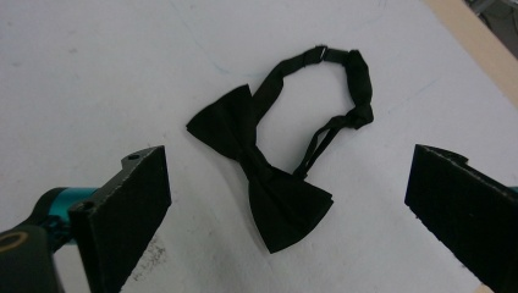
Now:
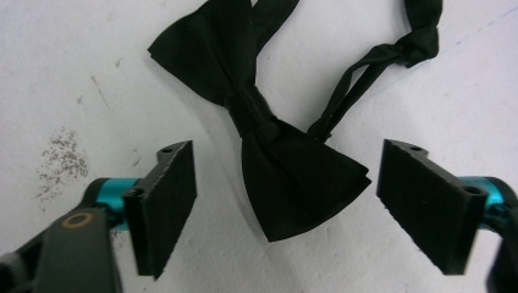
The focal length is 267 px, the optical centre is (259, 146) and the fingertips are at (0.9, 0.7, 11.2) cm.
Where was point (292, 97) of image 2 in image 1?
[280, 152]
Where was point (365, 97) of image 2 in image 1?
[330, 150]
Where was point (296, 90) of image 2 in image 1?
[283, 148]
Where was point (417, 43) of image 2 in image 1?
[359, 114]
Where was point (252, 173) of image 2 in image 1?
[257, 203]
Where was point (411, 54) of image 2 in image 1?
[356, 121]
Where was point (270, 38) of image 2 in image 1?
[264, 115]
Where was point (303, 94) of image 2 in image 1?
[288, 150]
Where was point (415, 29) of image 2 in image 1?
[358, 106]
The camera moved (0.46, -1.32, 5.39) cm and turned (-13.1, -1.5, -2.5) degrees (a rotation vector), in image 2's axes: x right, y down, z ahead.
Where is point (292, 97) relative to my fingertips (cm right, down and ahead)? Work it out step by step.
In image 1: (280, 152)
Lens distortion: small
With the camera's turn undone = (280, 152) rotated by (13.1, 1.5, 2.5) degrees = (289, 91)
Shift in y = 91 - 97 = -6 px, too small to triangulate
Estimated depth: about 11.9 cm
Right of the camera = (x - centre x) * depth / focal length = (292 - 259) * 11.9 / 267 = 1.5 cm
Down from the camera = (y - centre y) * depth / focal length = (97 - 146) * 11.9 / 267 = -2.2 cm
Offset = (right, down, depth) - fingertips = (1.5, -2.2, 11.9) - (0.9, 0.7, 11.2) = (0.6, -2.9, 0.7) cm
Would the fingertips close on that exact spot? no
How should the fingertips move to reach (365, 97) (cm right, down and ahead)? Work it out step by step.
In image 1: (330, 150)
Lens distortion: small
With the camera's turn undone = (330, 150) rotated by (13.1, 1.5, 2.5) degrees = (340, 91)
Shift in x = 340 - 365 = -25 px
Pixels from centre = 340 - 259 = 81 px
Depth = (focal length * move right - pixels from centre * move ahead) / shift = (267 * 0.46 - 81 * 5.39) / (-25) = (122.82 - 436.59) / (-25) = -313.77 / (-25) = 12.6 cm
Right of the camera = (x - centre x) * depth / focal length = (365 - 259) * 12.6 / 267 = 5.0 cm
Down from the camera = (y - centre y) * depth / focal length = (97 - 146) * 12.6 / 267 = -2.3 cm
Offset = (right, down, depth) - fingertips = (5.0, -2.3, 12.6) - (0.9, 0.7, 11.2) = (4.1, -3.0, 1.4) cm
Would the fingertips close on that exact spot? no
